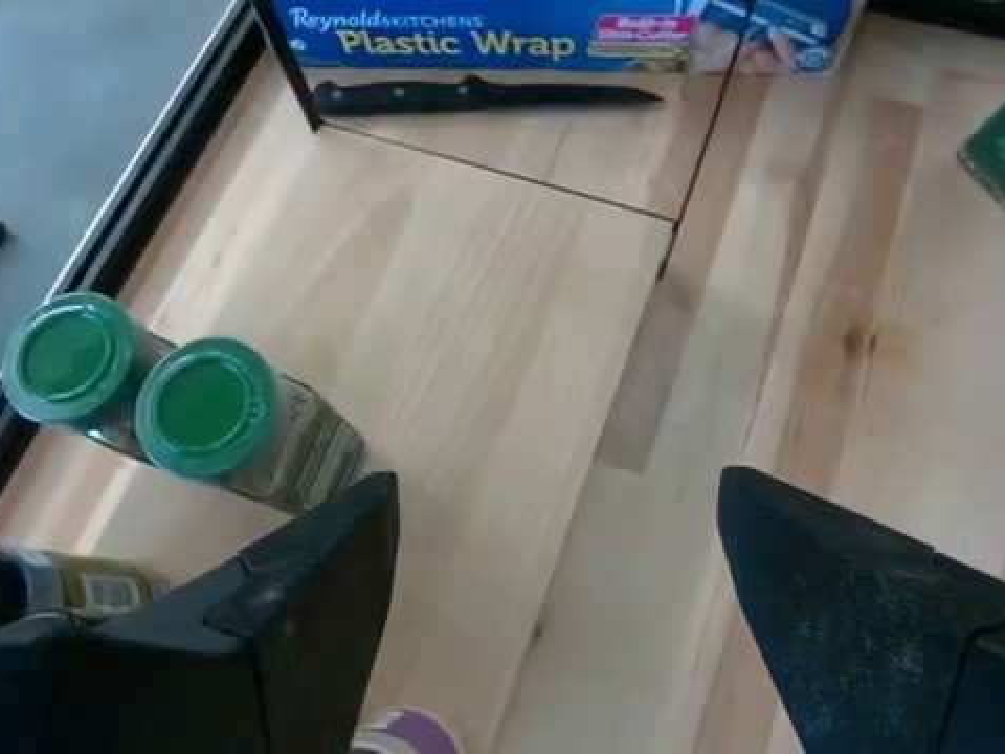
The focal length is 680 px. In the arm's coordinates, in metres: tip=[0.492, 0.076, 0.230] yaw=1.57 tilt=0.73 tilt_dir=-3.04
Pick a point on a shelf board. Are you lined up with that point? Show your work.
Shelf board: at (509, 315)
Where the gripper would land if lowered straight down: (560, 602)
Gap right in the image ~ -0.019 m
Gap up in the image ~ 0.127 m
Image right, in the arm's axes = (cos(yaw), sin(yaw)) = (cos(1.57), sin(1.57)) = (0.001, 1.000)
Image up, in the arm's axes = (-sin(yaw), cos(yaw)) = (-1.000, 0.001)
Move = gap right * image right + gap up * image up = -0.019 * (0.001, 1.000) + 0.127 * (-1.000, 0.001) = (-0.127, -0.019) m
Target = tip + move = (0.492, 0.076) + (-0.127, -0.019) = (0.365, 0.057) m
Length of the move = sqrt((-0.127)**2 + (-0.019)**2) = 0.128 m
Lined up (within 0.02 m)? 0.128 >= 0.02, so no
